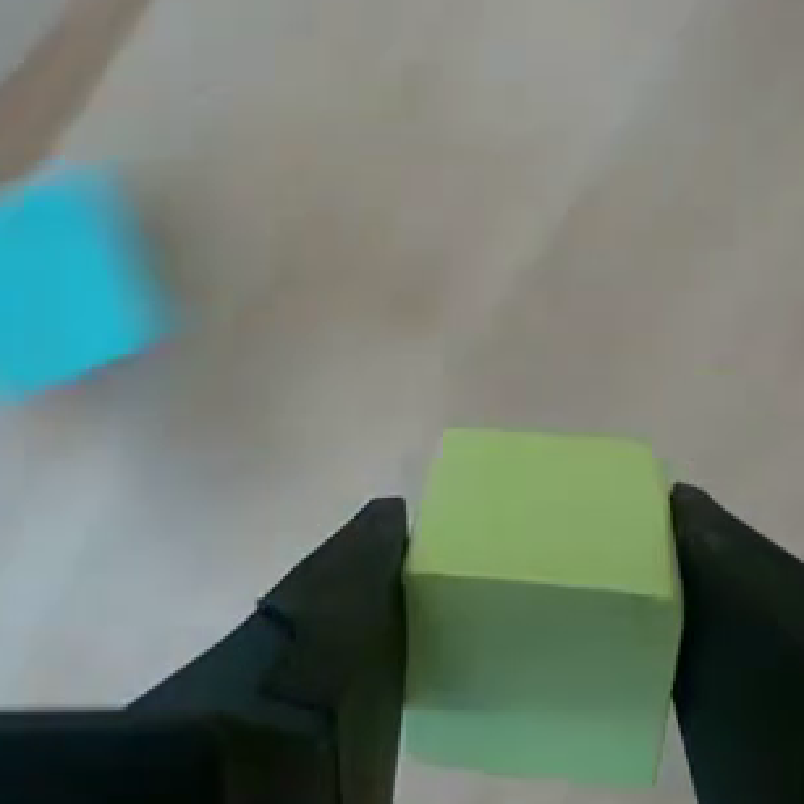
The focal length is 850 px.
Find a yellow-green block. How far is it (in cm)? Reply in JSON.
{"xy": [538, 601], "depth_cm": 8.7}
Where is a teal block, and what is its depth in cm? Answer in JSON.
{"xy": [32, 281], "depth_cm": 13.1}
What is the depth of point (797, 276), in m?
0.194
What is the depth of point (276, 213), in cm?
16.5
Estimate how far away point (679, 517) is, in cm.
9.7
